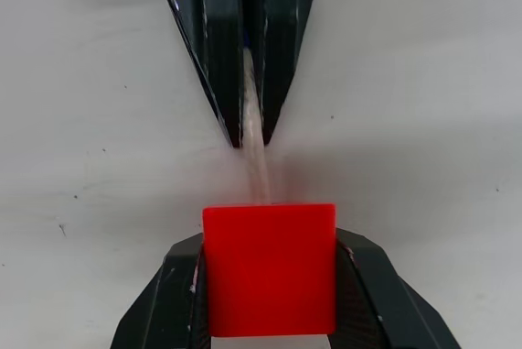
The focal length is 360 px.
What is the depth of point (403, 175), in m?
0.100
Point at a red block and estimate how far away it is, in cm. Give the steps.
Location: (269, 254)
Edges: (268, 205), (272, 334)
Size in the image = √((272 - 268)² + (334 - 205)²) = 129 px
Real size ≈ 2.9 cm
Depth = focal length × real size / size in the image = 360 × 2.9 / 129 = 8.1 cm
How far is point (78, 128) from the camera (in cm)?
10.3
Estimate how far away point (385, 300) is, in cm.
6.3
